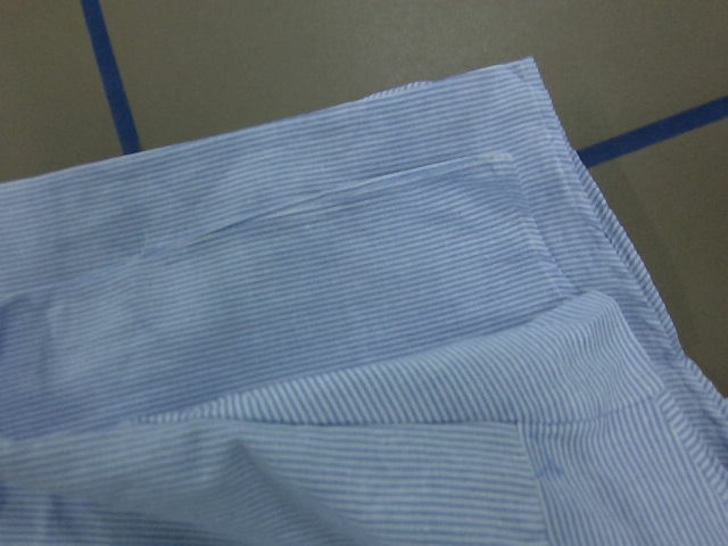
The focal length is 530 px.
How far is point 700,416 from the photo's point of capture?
206mm

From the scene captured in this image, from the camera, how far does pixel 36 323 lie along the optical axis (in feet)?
0.769

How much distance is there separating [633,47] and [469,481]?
215 mm

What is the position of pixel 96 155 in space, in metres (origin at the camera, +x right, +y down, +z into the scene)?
(-0.134, -0.058, 0.261)

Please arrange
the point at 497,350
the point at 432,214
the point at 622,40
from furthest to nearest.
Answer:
the point at 622,40 → the point at 432,214 → the point at 497,350

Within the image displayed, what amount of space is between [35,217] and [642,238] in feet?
0.905

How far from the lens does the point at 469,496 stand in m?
0.184

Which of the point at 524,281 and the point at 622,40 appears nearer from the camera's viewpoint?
the point at 524,281

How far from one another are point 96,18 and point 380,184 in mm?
185

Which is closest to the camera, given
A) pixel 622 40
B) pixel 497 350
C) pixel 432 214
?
pixel 497 350

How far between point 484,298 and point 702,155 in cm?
12.3

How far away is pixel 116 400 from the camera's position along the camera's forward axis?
0.220m

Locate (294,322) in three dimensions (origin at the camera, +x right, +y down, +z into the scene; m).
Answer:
(-0.030, 0.022, 0.224)

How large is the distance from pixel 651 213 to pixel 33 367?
0.280m

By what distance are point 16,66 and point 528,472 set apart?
31.6cm

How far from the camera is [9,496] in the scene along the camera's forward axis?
0.215 m

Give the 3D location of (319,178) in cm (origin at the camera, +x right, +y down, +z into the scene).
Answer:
(-2.1, -4.2, 23.7)

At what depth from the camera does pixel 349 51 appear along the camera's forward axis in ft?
0.867

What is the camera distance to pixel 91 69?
10.76 inches

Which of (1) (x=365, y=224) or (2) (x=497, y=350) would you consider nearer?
(2) (x=497, y=350)

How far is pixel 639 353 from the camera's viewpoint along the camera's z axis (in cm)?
21.1

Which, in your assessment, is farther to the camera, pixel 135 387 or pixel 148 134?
pixel 148 134

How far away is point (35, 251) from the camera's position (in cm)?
24.0
